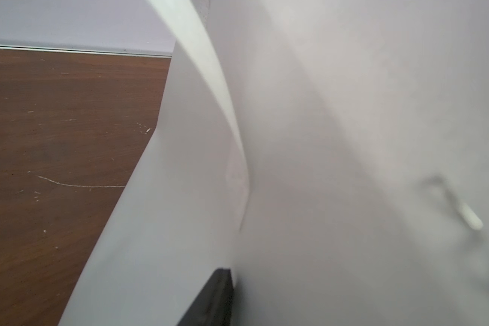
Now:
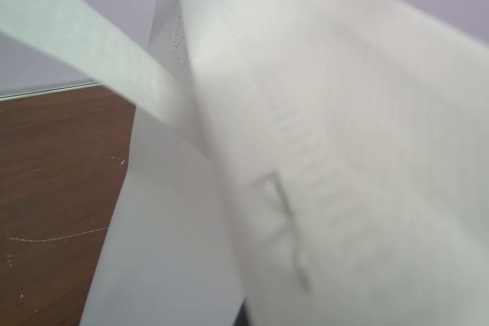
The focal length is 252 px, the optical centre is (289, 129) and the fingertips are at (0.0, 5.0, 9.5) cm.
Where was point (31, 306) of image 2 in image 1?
[52, 242]
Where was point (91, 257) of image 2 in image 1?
[109, 210]
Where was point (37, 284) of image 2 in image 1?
[60, 223]
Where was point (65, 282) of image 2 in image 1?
[84, 227]
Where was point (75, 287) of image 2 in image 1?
[93, 234]
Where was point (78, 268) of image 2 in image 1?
[97, 217]
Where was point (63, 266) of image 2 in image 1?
[84, 212]
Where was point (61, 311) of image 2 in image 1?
[78, 253]
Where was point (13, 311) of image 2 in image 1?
[36, 243]
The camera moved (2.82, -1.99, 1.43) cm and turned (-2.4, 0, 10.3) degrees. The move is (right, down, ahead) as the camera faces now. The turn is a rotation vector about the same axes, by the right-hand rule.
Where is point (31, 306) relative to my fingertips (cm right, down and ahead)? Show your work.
Match in image 1: (52, 242)
Lens distortion: small
Corrected for the turn = (52, 242) rotated by (2.4, 0, -10.3) degrees = (80, 269)
Shift in x = 80 - 31 = 49 px
Pixels from centre = 80 - 289 = -209 px
Depth = (focal length × move right - pixels from centre × move ahead) / shift = (252 × 2.82 - (-209) × 1.43) / 49 = (710.64 - (-298.87)) / 49 = 1009.51 / 49 = 20.6 cm
Right of the camera ≈ -21.3 cm
Down from the camera ≈ 13.5 cm
Offset = (right, down, depth) - fingertips = (-21.3, 13.5, 20.6) - (0.0, 5.0, 9.5) = (-21.3, 8.5, 11.1) cm
Between the fingers? no
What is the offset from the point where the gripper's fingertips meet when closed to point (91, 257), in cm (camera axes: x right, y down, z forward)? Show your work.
Match in image 1: (109, 210)
Lens distortion: small
Corrected for the turn = (109, 210) rotated by (2.4, 0, -10.3) degrees = (128, 229)
Shift in x = 128 - 91 = 37 px
Pixels from centre = 128 - 289 = -161 px
Depth = (focal length × move right - pixels from centre × move ahead) / shift = (252 × 2.82 - (-161) × 1.43) / 37 = (710.64 - (-230.23)) / 37 = 940.87 / 37 = 25.4 cm
Right of the camera ≈ -20.0 cm
Down from the camera ≈ 12.0 cm
Offset = (right, down, depth) - fingertips = (-20.0, 12.0, 25.4) - (0.0, 5.0, 9.5) = (-20.0, 7.0, 15.9) cm
Between the fingers? no
